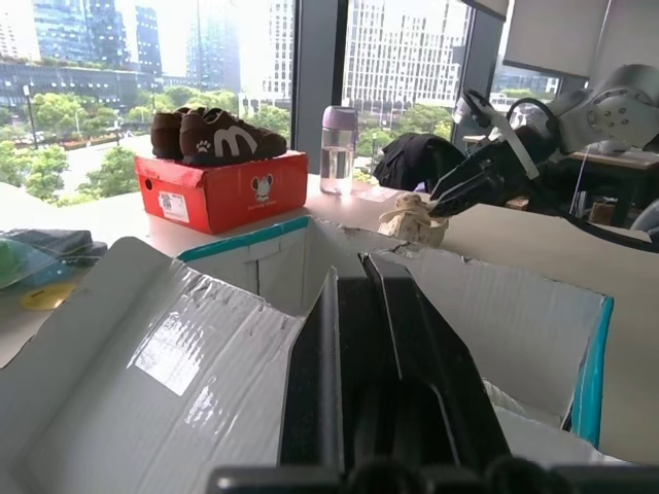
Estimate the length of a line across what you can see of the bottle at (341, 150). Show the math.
Real span ≈ 6.1 cm
Opposite edges: (321, 149), (354, 151)
Span in the image = √((354 − 321)² + (151 − 149)²) = 33 px
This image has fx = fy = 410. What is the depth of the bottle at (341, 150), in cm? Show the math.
Distance from the camera = focal length × real span / span in the image = 410 × 6.1 / 33 = 75.8 cm
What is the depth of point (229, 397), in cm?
13.2
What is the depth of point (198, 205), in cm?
52.4
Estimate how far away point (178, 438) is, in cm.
13.8
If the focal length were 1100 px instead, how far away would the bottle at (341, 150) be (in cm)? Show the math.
Distance from the camera = focal length × real span / span in the image = 1100 × 6.1 / 33 = 203.3 cm
